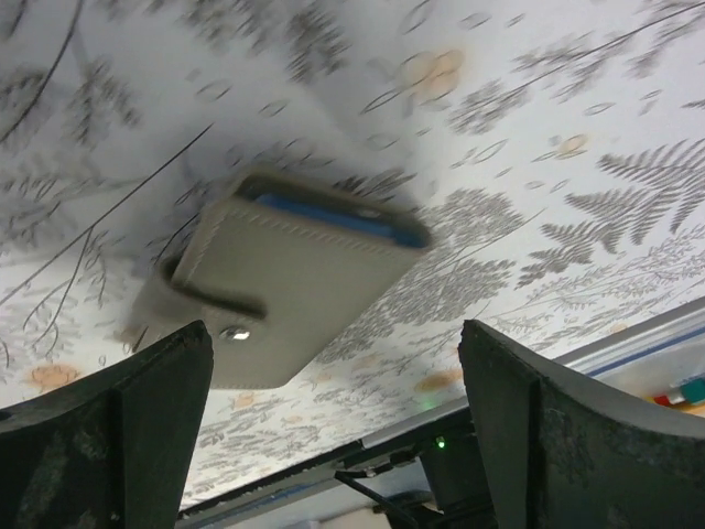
Operator: how far away is the spot at column 307, row 95 from the dot clasp near column 236, row 331
Round it.
Robot: 3 inches
Operator: camera to the dot clasp near column 236, row 331 distance pls
Round it.
Robot: 6 inches
Operator: If I'm looking through this camera, how far away is the spot at column 163, row 476? Round it.
Robot: 4 inches
Operator: How far does the camera sit from the spot at column 212, row 61? Round it.
Robot: 4 inches
Operator: Find the distance between the spot at column 82, row 58 and the camera. Round it.
Robot: 4 inches
Operator: Range to the spot at column 286, row 450? Round it.
Robot: 15 inches
Operator: How far from the spot at column 286, row 450 is the spot at column 39, row 371? Round it.
Robot: 9 inches
Operator: Am I right that the spot at column 307, row 95 is closer to the camera than the spot at column 39, row 371, or not? (Y/N)
Robot: Y
